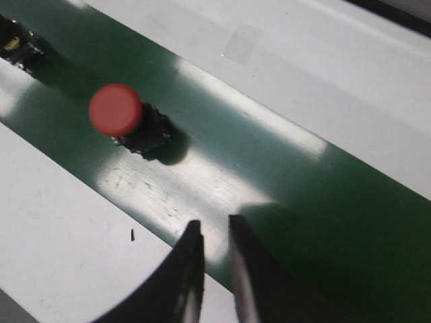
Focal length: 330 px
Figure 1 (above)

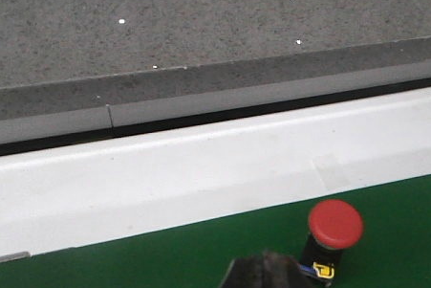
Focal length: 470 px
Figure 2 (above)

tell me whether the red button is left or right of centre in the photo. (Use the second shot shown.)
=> right
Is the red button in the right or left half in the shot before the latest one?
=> left
